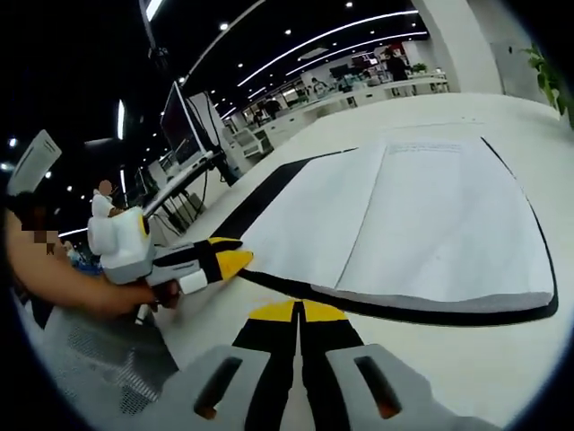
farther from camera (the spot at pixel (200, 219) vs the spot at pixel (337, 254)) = the spot at pixel (200, 219)
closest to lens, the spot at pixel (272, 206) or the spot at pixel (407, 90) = the spot at pixel (272, 206)
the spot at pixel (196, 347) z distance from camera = 14.9 cm
